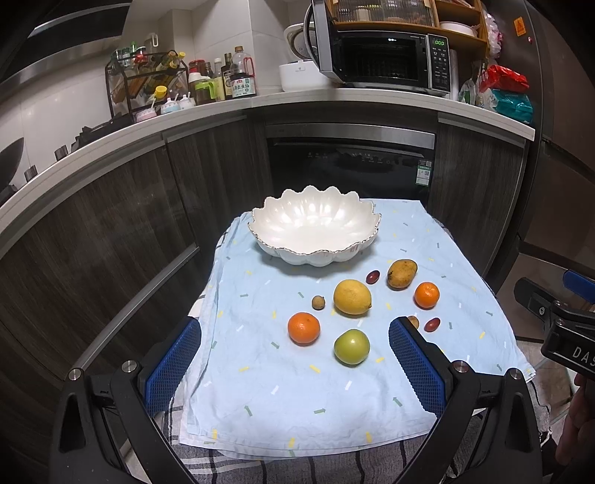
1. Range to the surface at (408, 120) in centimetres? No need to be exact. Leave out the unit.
53
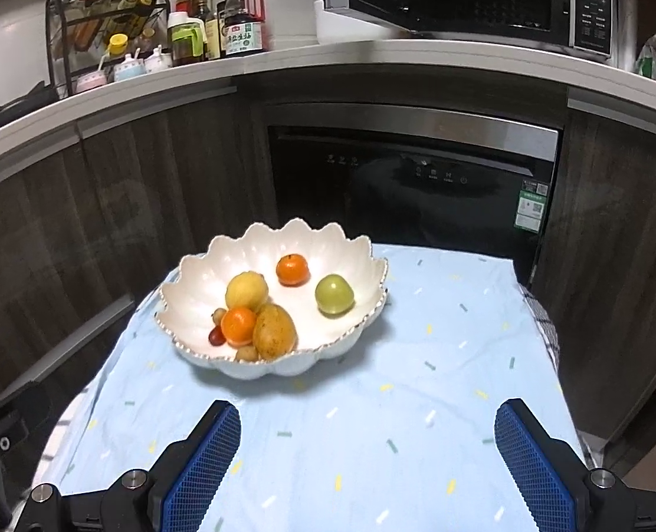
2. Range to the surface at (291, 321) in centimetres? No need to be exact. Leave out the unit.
41
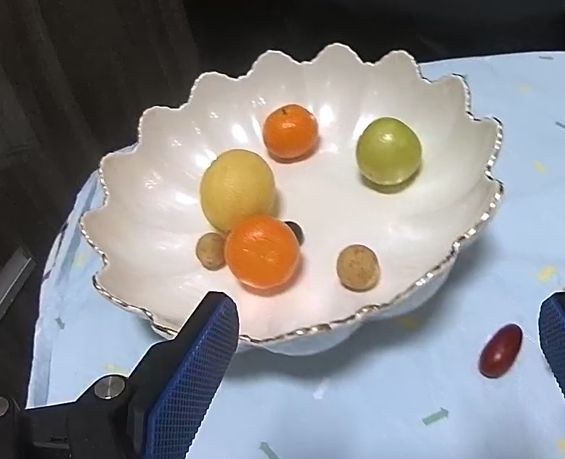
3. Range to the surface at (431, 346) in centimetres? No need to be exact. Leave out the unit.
24
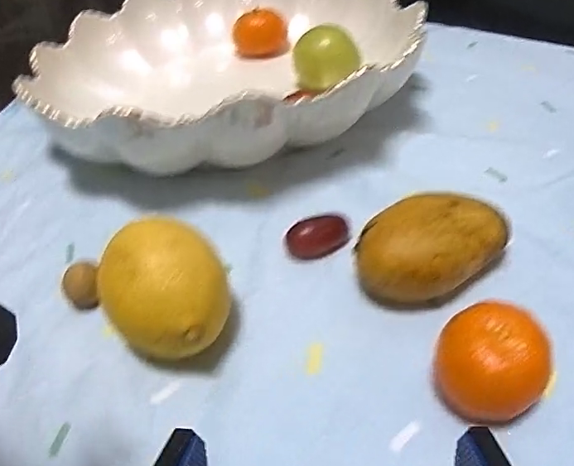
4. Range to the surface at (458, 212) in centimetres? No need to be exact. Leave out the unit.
22
